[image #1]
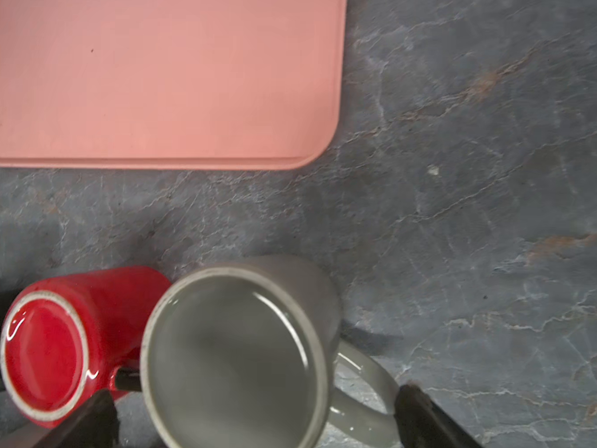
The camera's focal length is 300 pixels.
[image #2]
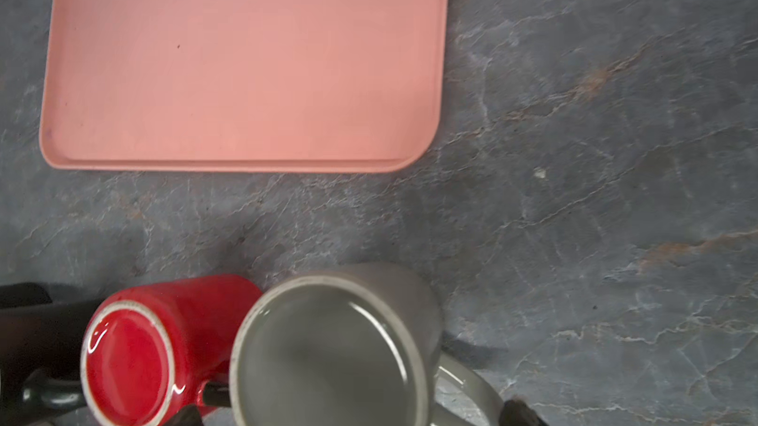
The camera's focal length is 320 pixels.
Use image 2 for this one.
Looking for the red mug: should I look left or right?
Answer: Left
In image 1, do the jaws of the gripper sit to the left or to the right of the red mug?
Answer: Right
